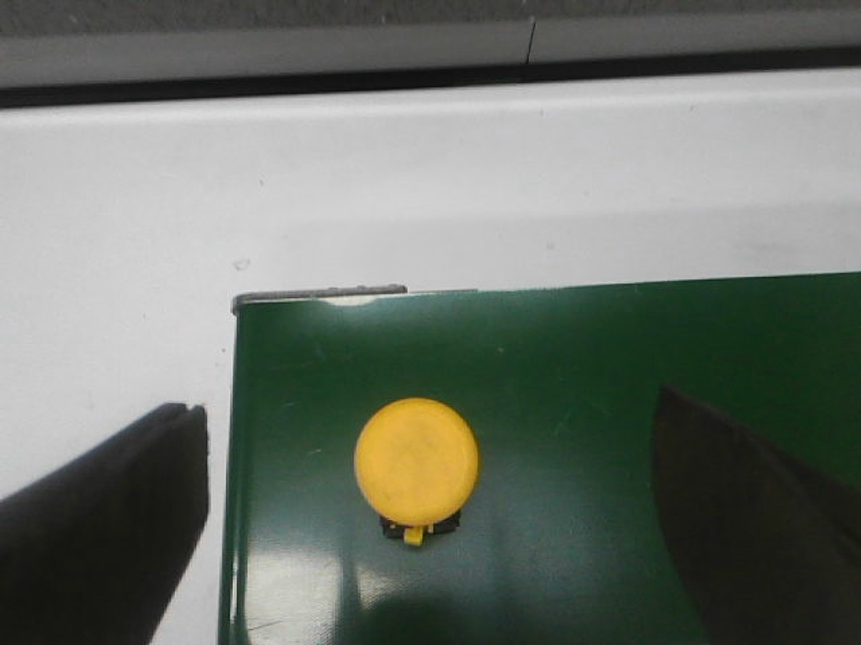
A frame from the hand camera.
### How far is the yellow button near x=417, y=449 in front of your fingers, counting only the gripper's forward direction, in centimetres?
9.8

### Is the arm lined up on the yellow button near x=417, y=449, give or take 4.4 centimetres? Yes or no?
No.

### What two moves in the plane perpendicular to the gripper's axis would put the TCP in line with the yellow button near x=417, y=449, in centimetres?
left: 0.3 / down: 5.8

